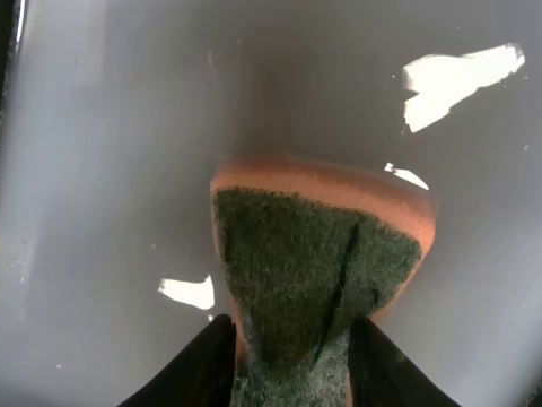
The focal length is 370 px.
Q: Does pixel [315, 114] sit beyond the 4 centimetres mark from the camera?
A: Yes
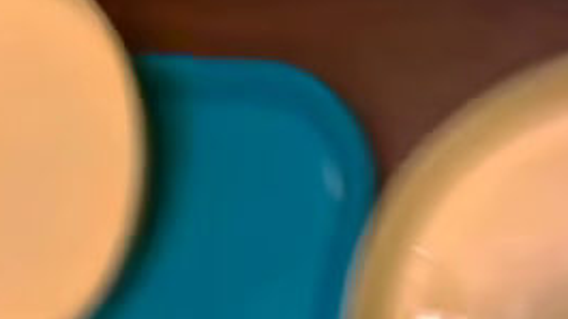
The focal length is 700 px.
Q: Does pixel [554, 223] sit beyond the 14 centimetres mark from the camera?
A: Yes
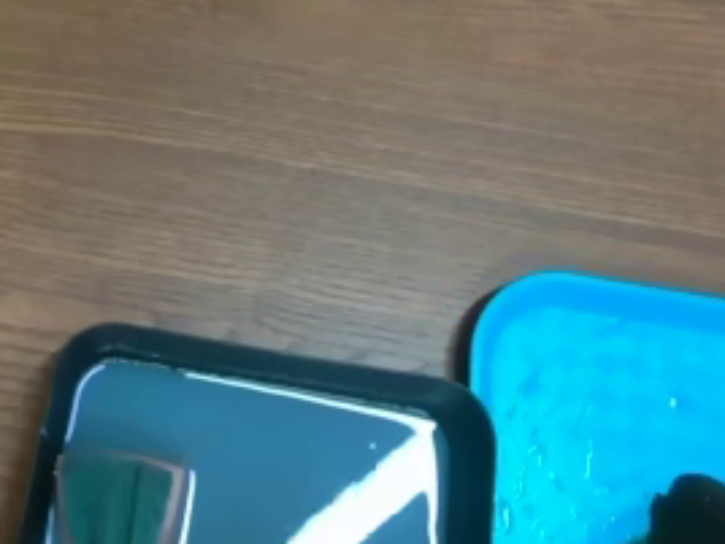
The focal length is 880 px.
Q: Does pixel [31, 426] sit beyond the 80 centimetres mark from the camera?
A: No
